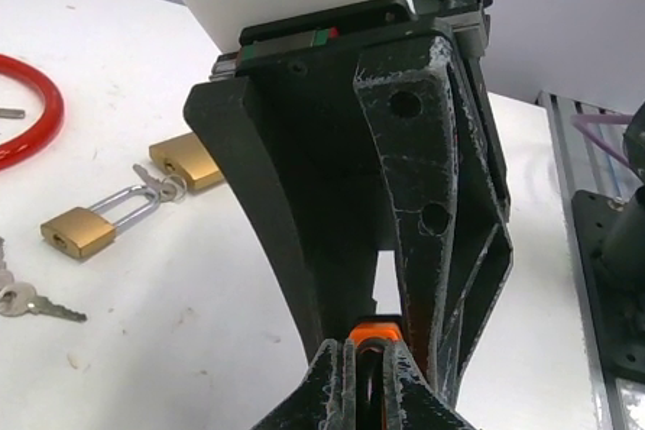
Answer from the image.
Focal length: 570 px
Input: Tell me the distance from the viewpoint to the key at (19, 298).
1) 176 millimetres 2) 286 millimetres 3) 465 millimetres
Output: 2) 286 millimetres
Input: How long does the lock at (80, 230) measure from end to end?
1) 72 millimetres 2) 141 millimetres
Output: 1) 72 millimetres
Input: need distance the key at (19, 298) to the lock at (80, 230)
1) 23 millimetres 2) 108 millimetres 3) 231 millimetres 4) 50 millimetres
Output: 4) 50 millimetres
